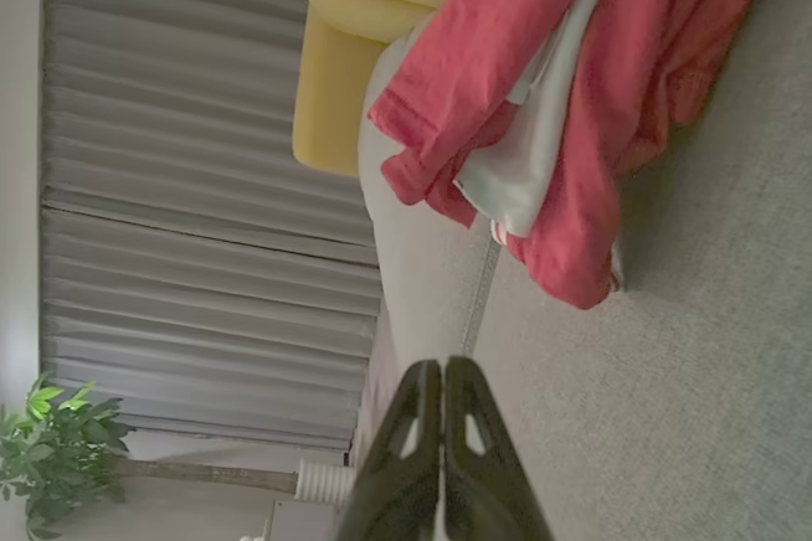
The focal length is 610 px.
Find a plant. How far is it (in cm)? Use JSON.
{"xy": [57, 439], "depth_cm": 304.1}
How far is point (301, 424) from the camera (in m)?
4.16
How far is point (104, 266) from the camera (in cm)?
362.0
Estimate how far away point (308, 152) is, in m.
2.79
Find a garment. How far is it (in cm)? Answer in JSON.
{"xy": [504, 176], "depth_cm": 21.2}
